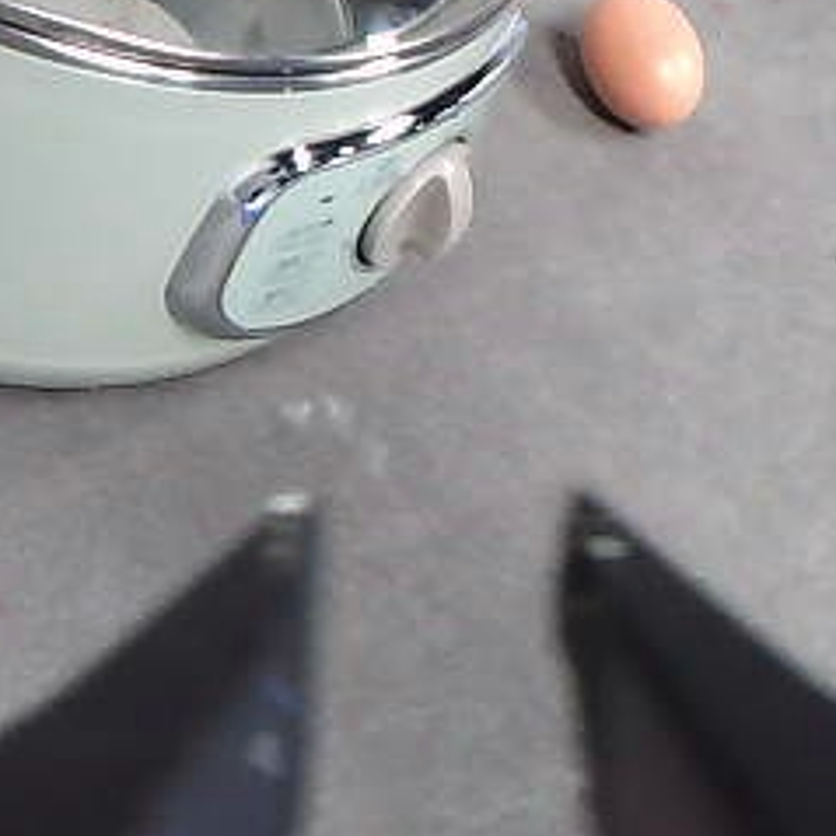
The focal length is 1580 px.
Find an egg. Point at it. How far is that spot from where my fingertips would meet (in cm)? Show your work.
Where the fingertips would meet: at (441, 550), depth ~ 13.3 cm
Egg: at (638, 36), depth ~ 58.5 cm
Ahead = object depth - fingertip depth = 58.5 - 13.3 = 45.2 cm
Right of the fingertips ~ 7.2 cm
Down from the fingertips ~ -9.8 cm
Distance = sqrt(ahead**2 + right**2 + down**2) = sqrt(45.2**2 + 7.2**2 + (-9.8)**2) = 46.8 cm
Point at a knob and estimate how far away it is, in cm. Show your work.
Position in the image: (421, 218)
Edges: (372, 265), (466, 172)
Apparent size = sqrt((466 - 372)**2 + (265 - 172)**2) = 132 px
Real size ~ 3.4 cm
Distance = focal length * real size / apparent size = 1580 * 3.4 / 132 = 40.7 cm
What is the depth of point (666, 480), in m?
0.492
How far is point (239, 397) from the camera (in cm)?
44.7
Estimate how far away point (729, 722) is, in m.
0.091
